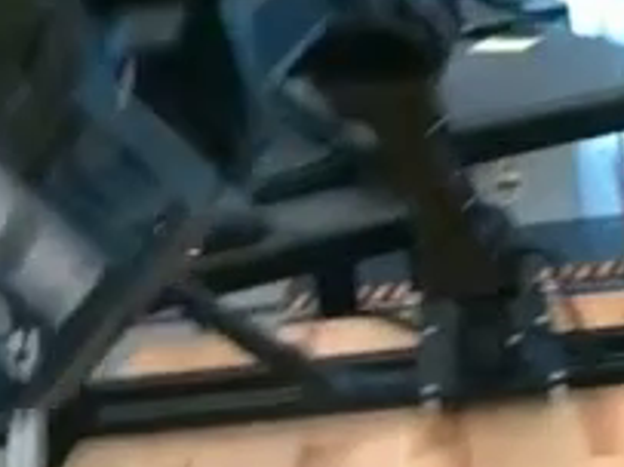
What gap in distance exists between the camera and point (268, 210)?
116.9cm

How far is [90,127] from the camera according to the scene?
19.9cm

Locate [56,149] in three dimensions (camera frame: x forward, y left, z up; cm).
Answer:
(19.7, 4.5, 1.5)

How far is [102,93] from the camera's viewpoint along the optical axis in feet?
0.66

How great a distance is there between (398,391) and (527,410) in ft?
0.37

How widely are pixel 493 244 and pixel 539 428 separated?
15.8cm

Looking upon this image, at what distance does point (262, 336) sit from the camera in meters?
0.86

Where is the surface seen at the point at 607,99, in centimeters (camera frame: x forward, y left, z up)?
(121.7, -36.7, 16.7)

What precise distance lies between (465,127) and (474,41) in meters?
0.42

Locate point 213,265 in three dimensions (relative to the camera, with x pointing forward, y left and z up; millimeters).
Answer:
(1062, 96, -36)

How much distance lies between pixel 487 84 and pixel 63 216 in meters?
1.19

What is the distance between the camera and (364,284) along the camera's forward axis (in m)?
1.12

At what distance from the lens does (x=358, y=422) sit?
84.1 centimetres

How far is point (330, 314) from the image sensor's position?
3.646 ft

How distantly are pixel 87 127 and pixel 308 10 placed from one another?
0.27 metres

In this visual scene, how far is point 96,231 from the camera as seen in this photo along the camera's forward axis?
0.645ft

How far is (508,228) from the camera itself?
784 mm

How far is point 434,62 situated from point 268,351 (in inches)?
14.16
